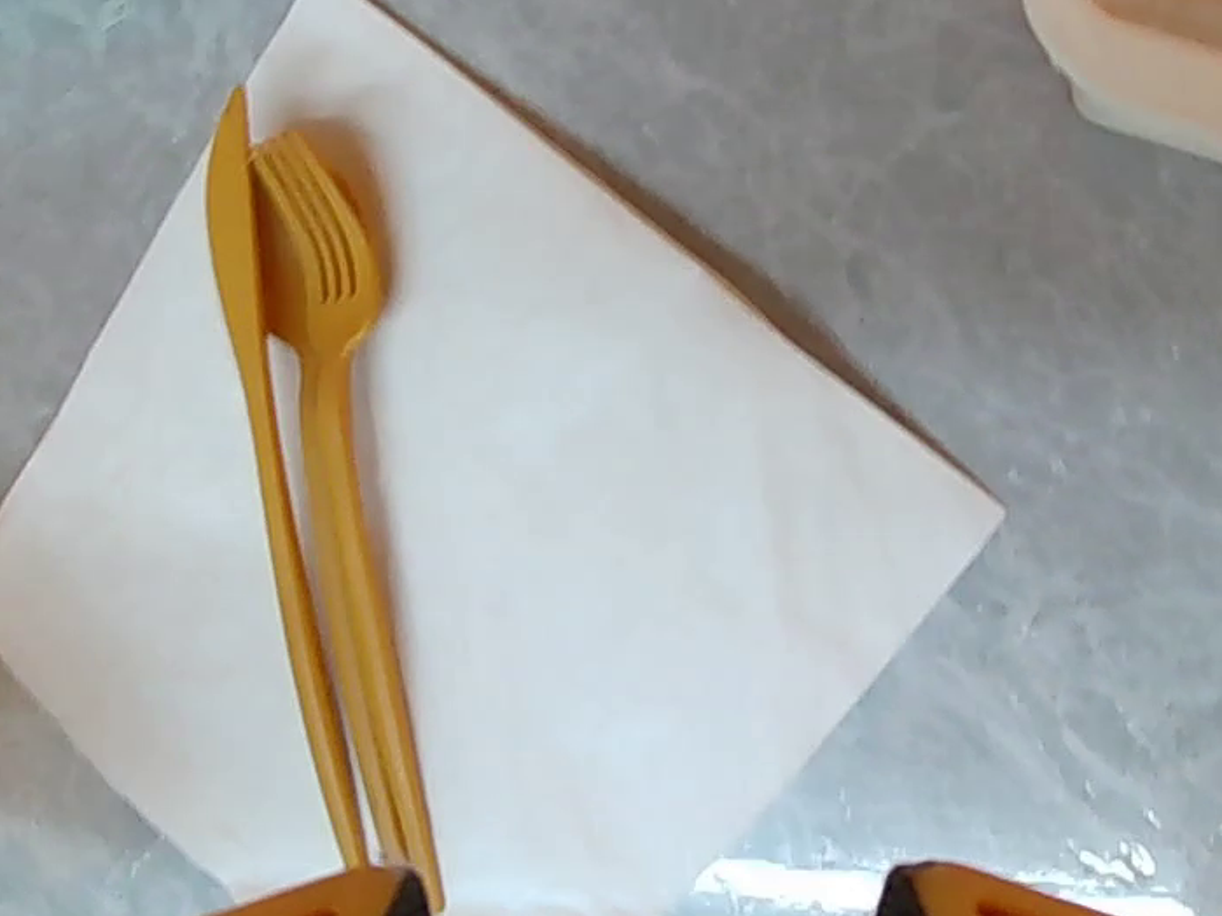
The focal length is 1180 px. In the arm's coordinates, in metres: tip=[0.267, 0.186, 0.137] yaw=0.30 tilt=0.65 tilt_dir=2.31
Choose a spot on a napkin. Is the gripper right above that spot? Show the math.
Napkin: at (661, 548)
Where the gripper would land: (856, 619)
Offset right in the image ≈ -0.040 m
Offset up in the image ≈ 0.013 m
Image right, in the arm's axes = (cos(yaw), sin(yaw)) = (cos(0.30), sin(0.30)) = (0.955, 0.296)
Image up, in the arm's axes = (-sin(yaw), cos(yaw)) = (-0.296, 0.955)
Move = offset right × image right + offset up × image up = -0.040 × (0.955, 0.296) + 0.013 × (-0.296, 0.955) = (-0.042, 0.001) m
Goal = tip + move = (0.267, 0.186) + (-0.042, 0.001) = (0.225, 0.187) m
Length of the move = √((-0.042)² + 0.001²) = 0.042 m
Lined up (within 0.02 m)? 0.042 ≥ 0.02, so no
